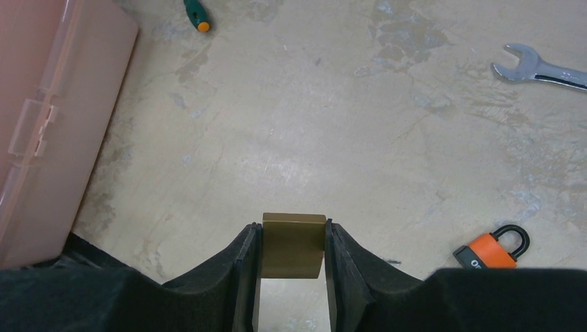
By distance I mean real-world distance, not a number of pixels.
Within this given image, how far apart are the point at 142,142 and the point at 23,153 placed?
13.9 cm

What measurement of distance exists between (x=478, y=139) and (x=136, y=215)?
0.476 meters

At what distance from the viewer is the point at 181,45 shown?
0.463 metres

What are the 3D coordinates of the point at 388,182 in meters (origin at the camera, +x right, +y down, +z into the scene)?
(0.108, 0.015, 0.361)

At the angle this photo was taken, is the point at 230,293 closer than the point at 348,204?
Yes

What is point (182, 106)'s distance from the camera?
45.1 centimetres

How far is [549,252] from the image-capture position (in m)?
0.311

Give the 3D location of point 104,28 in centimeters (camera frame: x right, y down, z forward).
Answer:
(-27.3, -20.0, 41.8)

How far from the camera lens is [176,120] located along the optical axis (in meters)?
0.451

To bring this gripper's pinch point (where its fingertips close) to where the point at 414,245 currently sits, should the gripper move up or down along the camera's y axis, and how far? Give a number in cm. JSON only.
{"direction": "down", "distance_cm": 6.1}

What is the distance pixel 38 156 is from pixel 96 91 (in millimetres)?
118

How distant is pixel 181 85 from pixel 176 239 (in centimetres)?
23.0

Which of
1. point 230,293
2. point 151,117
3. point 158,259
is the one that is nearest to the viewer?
point 230,293

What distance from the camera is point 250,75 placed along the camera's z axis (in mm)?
426

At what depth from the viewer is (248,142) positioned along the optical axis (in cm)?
41.5

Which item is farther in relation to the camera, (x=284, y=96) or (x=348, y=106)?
(x=284, y=96)

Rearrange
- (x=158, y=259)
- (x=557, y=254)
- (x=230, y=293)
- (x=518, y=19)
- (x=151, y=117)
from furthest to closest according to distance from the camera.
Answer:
(x=151, y=117)
(x=158, y=259)
(x=518, y=19)
(x=557, y=254)
(x=230, y=293)

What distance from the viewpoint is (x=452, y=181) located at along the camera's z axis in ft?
1.125

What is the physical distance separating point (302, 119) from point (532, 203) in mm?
279

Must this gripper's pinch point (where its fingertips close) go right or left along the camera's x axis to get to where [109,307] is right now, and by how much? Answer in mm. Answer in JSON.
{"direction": "left", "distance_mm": 19}

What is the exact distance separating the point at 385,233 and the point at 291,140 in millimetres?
166

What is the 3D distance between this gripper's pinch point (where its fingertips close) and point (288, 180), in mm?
247

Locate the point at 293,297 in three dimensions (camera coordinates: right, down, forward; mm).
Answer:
(-7, 160, 377)

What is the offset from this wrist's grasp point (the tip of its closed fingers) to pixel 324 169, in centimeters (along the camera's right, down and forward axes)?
(3.4, -2.7, 23.5)

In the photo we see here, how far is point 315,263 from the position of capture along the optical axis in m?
0.151

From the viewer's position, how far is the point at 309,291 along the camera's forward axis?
0.372 metres

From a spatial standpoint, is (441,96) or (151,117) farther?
(151,117)
